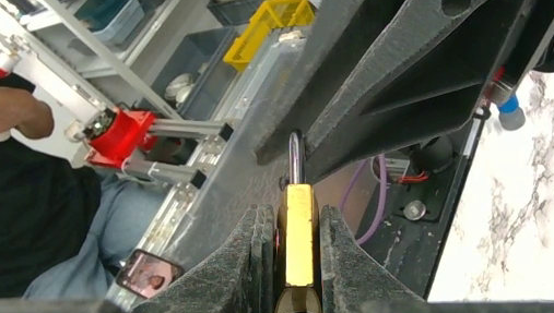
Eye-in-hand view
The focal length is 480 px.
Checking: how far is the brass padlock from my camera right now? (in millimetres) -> 120 millimeters.
